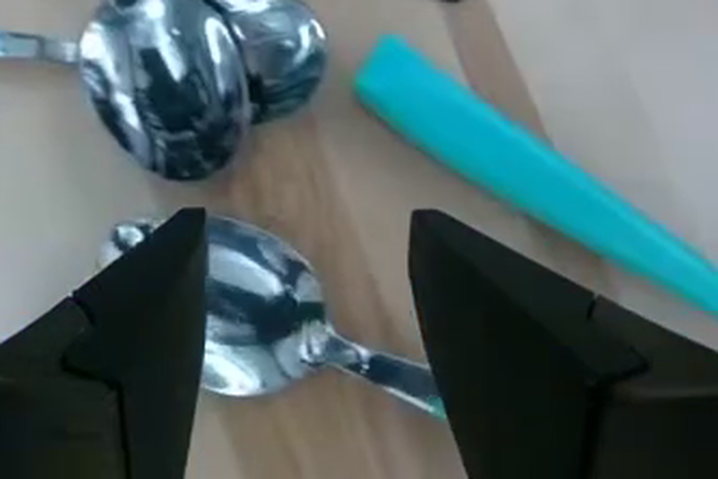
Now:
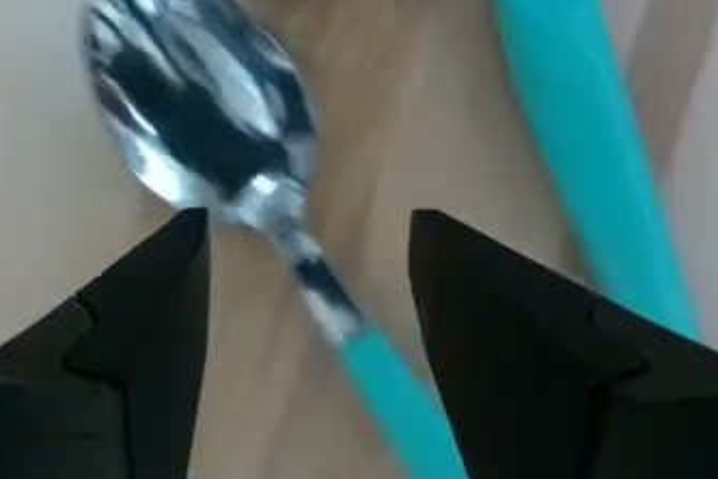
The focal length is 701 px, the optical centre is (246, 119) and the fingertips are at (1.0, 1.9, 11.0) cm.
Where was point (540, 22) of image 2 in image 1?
[393, 89]
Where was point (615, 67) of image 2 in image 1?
[461, 87]
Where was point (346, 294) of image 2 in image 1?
[410, 368]
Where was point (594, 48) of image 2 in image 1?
[438, 83]
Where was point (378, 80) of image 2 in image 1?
[321, 201]
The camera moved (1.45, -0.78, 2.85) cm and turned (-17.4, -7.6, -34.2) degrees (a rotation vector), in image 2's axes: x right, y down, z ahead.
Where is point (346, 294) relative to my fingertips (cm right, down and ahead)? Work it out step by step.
Same point in image 1: (410, 368)
Lens distortion: small
Without the rotation = (410, 368) rotated by (17.4, 7.6, 34.2) degrees = (388, 232)
Disparity in y = 232 - 294 = -62 px
Pixels from centre = 232 - 119 = 113 px
Depth = (focal length * move down - pixels from centre * move ahead) / disparity = (701 * (-0.78) - 113 * 2.85) / (-62) = (-546.78 - 322.05) / (-62) = -868.83 / (-62) = 14.0 cm
Right of the camera = (x - centre x) * depth / focal length = (346 - 246) * 14.0 / 701 = 2.0 cm
Down from the camera = (y - centre y) * depth / focal length = (294 - 119) * 14.0 / 701 = 3.5 cm
From the fingertips = (right, down, depth) - fingertips = (2.0, 3.5, 14.0) - (1.0, 1.9, 11.0) = (1.0, 1.6, 3.0) cm
Would closing now pinch that exact spot? no
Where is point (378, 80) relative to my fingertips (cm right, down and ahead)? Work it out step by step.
Same point in image 1: (321, 201)
Lens distortion: small
Without the rotation = (321, 201) rotated by (17.4, 7.6, 34.2) degrees = (414, 55)
Disparity in x = 414 - 378 = 36 px
Pixels from centre = 414 - 246 = 168 px
Depth = (focal length * move right - pixels from centre * move ahead) / disparity = (701 * 1.45 - 168 * 2.85) / 36 = (1016.45 - 478.8) / 36 = 537.65 / 36 = 14.9 cm
Right of the camera = (x - centre x) * depth / focal length = (378 - 246) * 14.9 / 701 = 2.8 cm
Down from the camera = (y - centre y) * depth / focal length = (80 - 119) * 14.9 / 701 = -0.8 cm
From the fingertips = (right, down, depth) - fingertips = (2.8, -0.8, 14.9) - (1.0, 1.9, 11.0) = (1.8, -2.7, 3.9) cm
Would closing now pinch that exact spot? no
